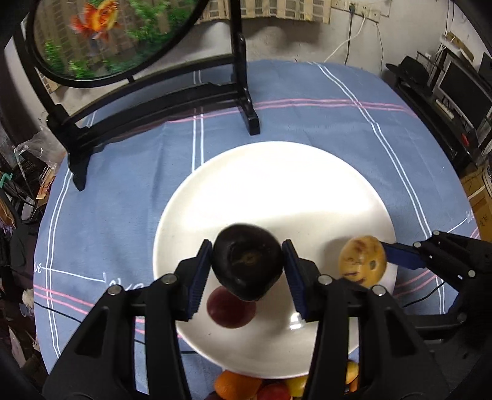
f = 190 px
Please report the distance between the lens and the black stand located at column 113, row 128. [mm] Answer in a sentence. From the lens, the black stand located at column 113, row 128 is about 265 millimeters away.
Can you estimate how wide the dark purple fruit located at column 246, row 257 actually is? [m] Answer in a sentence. Edge to edge, the dark purple fruit located at column 246, row 257 spans 0.043 meters.
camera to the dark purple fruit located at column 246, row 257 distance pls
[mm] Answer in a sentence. From where the picture was taken, the dark purple fruit located at column 246, row 257 is about 101 millimeters away.
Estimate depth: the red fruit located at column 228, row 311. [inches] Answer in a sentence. In camera coordinates, the red fruit located at column 228, row 311 has a depth of 5.1 inches.
